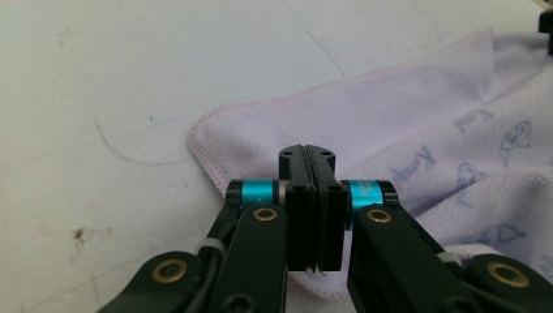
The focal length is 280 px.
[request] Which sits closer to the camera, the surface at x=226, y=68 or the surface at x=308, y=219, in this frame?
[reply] The surface at x=308, y=219.
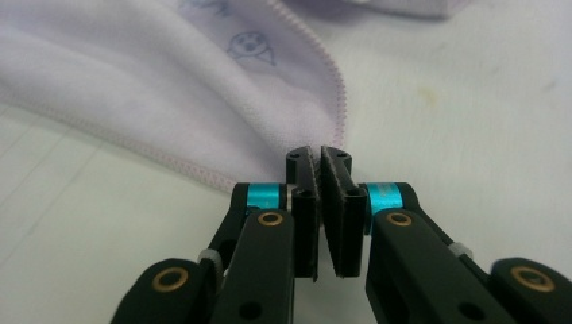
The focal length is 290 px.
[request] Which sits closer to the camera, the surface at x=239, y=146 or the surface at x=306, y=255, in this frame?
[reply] The surface at x=306, y=255.
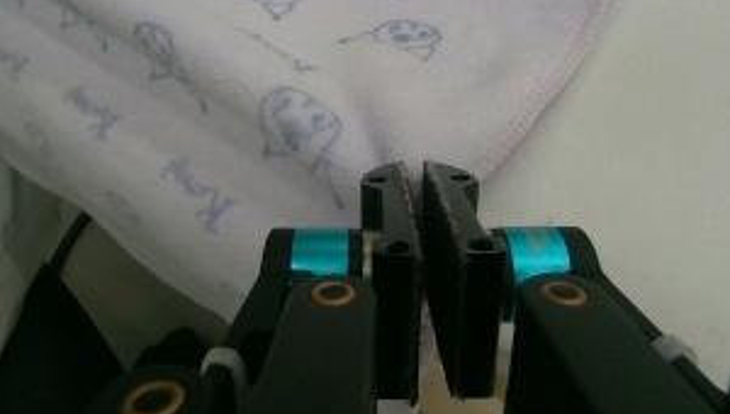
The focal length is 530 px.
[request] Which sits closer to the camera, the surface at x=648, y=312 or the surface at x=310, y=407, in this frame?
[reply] The surface at x=310, y=407.
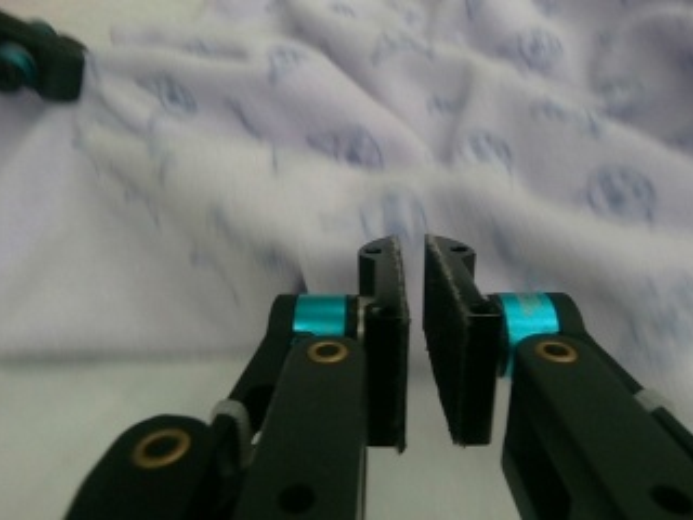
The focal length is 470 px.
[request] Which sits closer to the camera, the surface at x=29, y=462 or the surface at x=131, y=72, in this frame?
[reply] The surface at x=29, y=462.
